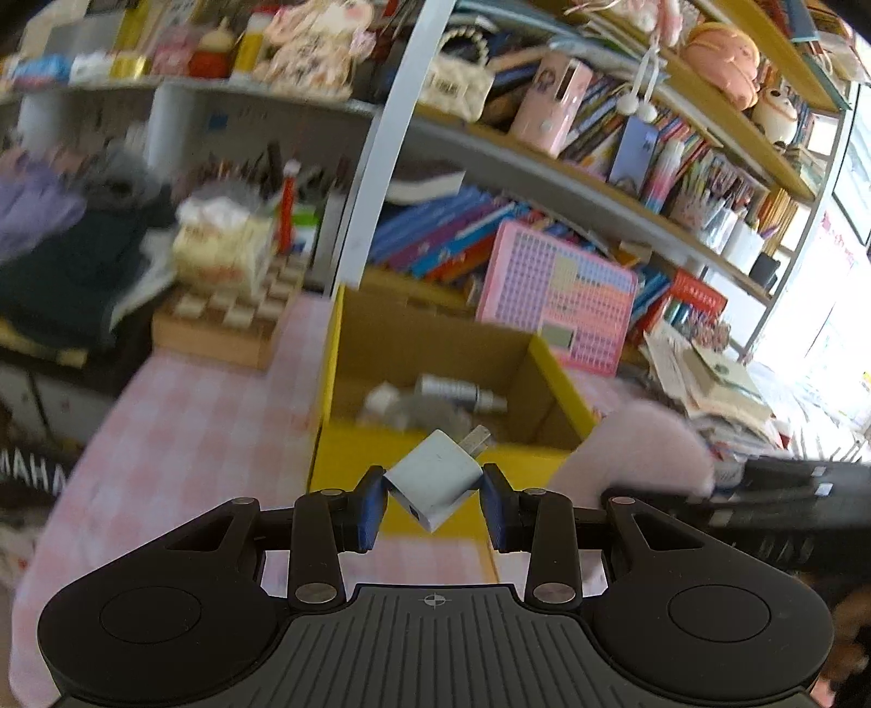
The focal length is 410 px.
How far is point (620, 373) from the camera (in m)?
0.805
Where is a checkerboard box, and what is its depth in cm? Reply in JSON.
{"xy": [229, 322], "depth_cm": 40.5}
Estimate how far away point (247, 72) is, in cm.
44.4
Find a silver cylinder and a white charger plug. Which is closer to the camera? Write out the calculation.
Silver cylinder: at (460, 391), depth ≈ 48.0 cm
White charger plug: at (436, 478), depth ≈ 13.3 cm
Comparison: 13.3 < 48.0
Closer: white charger plug
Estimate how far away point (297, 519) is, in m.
0.084
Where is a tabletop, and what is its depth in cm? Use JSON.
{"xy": [180, 414], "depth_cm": 33.8}
